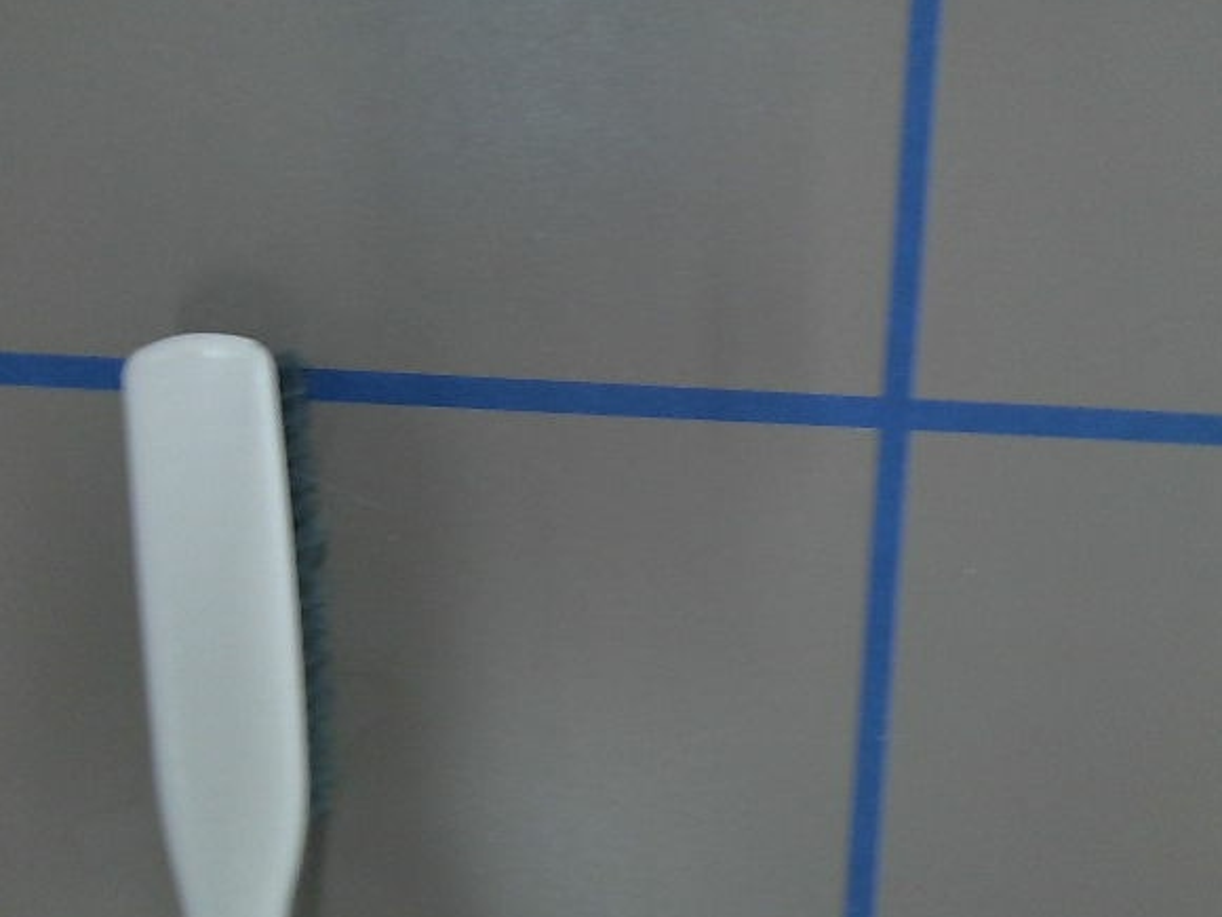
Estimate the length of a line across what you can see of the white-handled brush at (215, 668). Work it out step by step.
Physical size: about 4.5 cm
Opposite edges: (147, 674), (304, 661)
Size in pixels = sqrt((304 - 147)^2 + (674 - 661)^2) = 158 px
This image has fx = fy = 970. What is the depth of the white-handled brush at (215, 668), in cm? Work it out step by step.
Depth = focal length * physical size / size in pixels = 970 * 4.5 / 158 = 27.6 cm
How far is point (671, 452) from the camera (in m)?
0.323
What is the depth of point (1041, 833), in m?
0.333
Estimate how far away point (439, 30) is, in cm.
31.4
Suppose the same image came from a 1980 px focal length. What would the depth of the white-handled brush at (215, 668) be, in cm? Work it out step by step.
Depth = focal length * physical size / size in pixels = 1980 * 4.5 / 158 = 56.4 cm
